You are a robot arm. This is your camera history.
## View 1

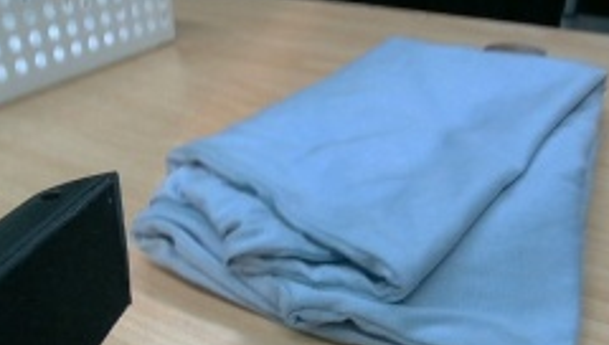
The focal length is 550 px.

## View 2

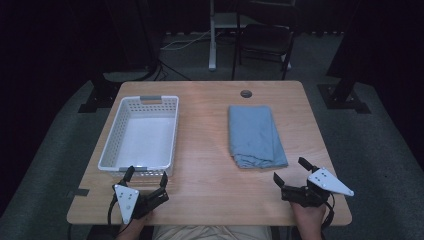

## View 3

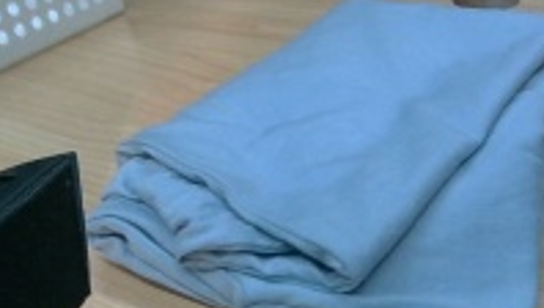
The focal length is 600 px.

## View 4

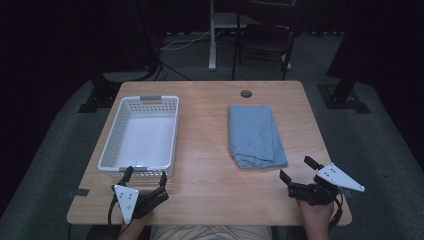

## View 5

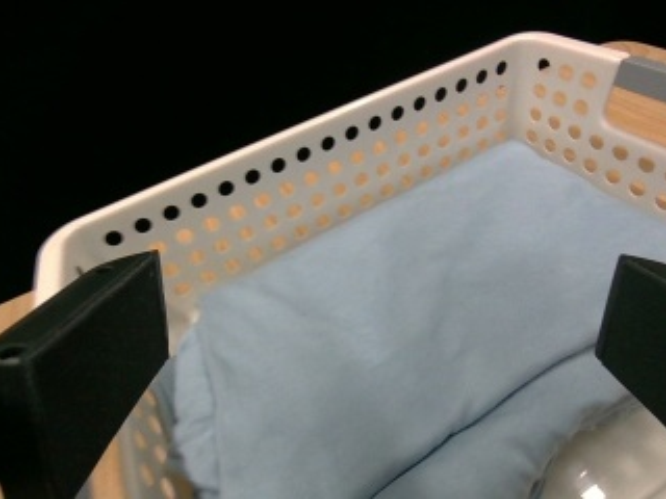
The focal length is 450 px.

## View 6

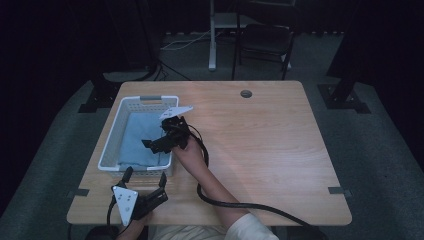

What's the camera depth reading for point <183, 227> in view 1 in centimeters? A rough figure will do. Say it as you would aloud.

twenty-one centimetres

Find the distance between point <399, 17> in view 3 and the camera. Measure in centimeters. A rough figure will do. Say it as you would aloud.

thirty-five centimetres

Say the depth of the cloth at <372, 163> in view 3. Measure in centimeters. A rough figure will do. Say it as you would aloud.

twenty-two centimetres

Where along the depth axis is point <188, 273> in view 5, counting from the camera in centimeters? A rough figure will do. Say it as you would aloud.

twenty-five centimetres

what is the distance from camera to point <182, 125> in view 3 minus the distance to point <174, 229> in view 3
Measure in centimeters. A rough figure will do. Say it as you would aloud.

six centimetres

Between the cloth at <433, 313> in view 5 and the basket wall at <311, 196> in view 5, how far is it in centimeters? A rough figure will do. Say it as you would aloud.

eleven centimetres

